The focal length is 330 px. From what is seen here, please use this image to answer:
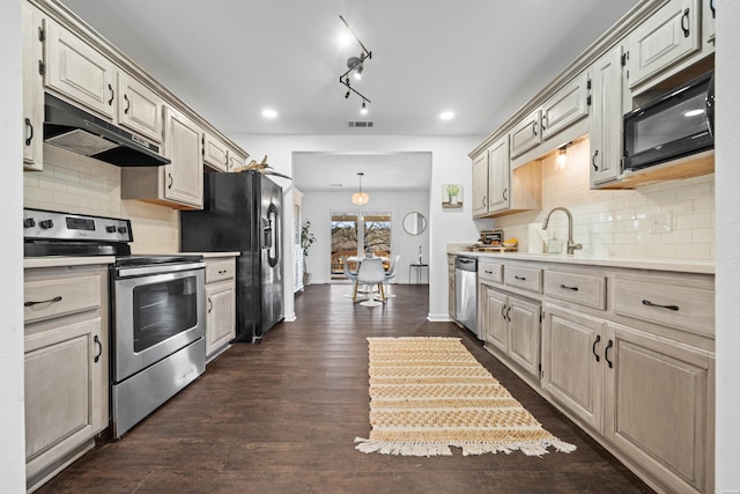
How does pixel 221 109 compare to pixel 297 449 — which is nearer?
pixel 297 449

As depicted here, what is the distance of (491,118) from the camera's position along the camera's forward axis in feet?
12.3

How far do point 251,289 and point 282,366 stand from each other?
3.21ft

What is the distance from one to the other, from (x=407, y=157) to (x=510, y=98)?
267 cm

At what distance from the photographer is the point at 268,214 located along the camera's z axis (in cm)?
353

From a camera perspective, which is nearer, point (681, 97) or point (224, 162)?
point (681, 97)

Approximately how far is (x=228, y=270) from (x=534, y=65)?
3.18 metres

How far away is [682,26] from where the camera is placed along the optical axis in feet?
4.89

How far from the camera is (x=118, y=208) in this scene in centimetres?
246

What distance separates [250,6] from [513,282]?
8.43 feet

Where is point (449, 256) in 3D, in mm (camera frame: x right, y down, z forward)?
(1009, 118, 4156)

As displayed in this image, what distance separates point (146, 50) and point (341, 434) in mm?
2981

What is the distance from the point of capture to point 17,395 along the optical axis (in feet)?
2.28

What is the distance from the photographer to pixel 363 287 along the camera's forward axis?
7406 mm

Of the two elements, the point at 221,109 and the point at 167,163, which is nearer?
the point at 167,163

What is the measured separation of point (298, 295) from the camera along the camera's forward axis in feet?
21.1

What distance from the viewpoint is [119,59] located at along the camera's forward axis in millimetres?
2068

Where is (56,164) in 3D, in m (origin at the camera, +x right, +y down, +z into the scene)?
(-1.90, -0.50, 1.97)

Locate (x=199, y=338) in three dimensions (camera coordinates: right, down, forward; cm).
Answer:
(-126, 67, 240)

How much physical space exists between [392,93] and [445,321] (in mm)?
2725

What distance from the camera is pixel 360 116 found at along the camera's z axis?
3684 millimetres

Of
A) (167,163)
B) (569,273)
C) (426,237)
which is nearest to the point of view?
(569,273)

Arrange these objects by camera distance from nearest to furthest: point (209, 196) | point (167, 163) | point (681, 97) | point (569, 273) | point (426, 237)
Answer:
point (681, 97)
point (569, 273)
point (167, 163)
point (209, 196)
point (426, 237)
